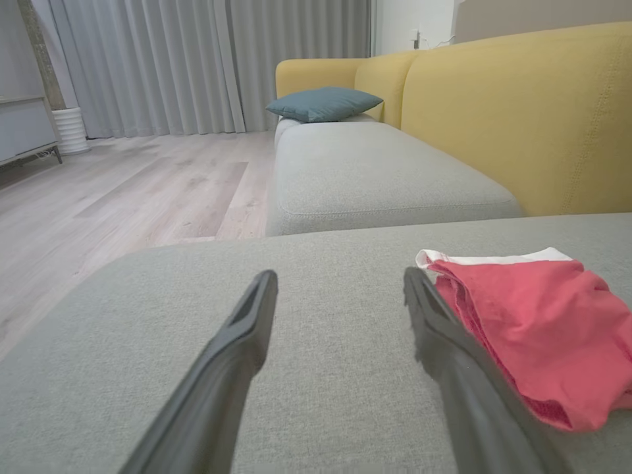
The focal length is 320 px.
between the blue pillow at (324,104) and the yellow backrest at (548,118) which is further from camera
That would be the blue pillow.

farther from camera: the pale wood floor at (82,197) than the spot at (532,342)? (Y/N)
Y

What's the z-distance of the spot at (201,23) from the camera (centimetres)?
It's about 319.0 centimetres away.

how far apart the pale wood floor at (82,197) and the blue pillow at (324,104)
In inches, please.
Straight line: 55.6 inches.

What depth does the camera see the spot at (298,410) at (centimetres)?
About 21.8 centimetres.

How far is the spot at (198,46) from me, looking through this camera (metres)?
The camera is 3.265 metres from the spot at (198,46).

